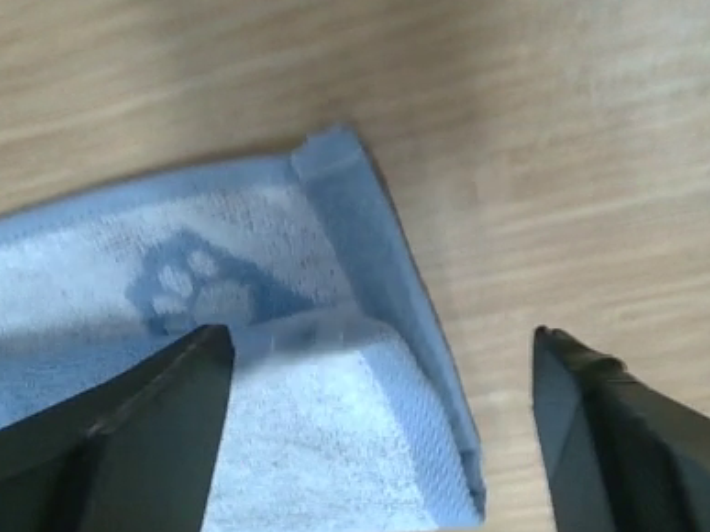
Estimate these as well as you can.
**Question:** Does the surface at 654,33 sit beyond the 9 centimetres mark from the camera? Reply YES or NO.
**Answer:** YES

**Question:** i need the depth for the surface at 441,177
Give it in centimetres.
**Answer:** 17.1 centimetres, roughly.

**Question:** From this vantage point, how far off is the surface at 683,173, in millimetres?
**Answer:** The depth is 165 millimetres.

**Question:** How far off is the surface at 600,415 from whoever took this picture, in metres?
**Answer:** The depth is 0.099 metres.

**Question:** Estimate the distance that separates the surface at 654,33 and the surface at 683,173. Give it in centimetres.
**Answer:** I'd say 3.5 centimetres.

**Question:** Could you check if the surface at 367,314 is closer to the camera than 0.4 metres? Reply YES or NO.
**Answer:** YES

